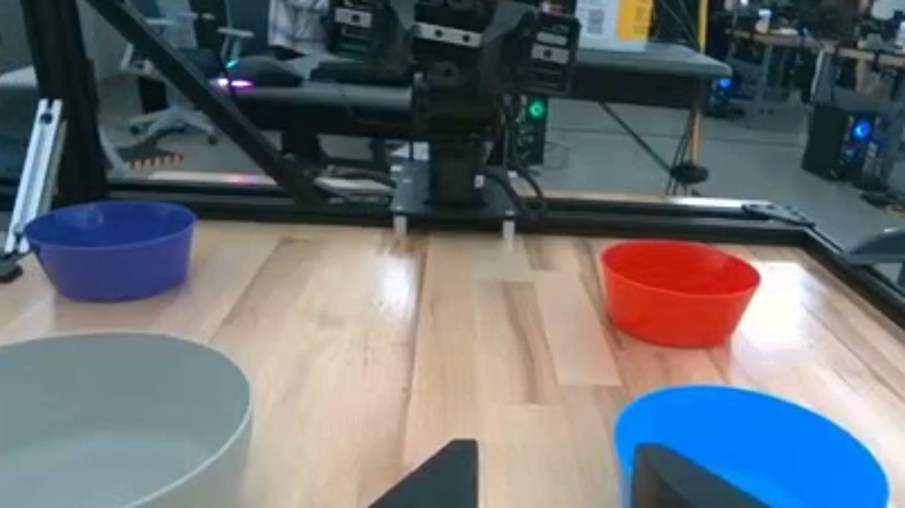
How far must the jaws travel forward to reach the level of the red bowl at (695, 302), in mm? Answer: around 387 mm
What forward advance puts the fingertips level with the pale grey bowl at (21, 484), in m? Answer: around 0.193 m
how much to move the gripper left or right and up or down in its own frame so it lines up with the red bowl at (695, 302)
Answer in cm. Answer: 12.3 cm to the right, 9.4 cm down
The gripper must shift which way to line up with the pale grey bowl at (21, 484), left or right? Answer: left
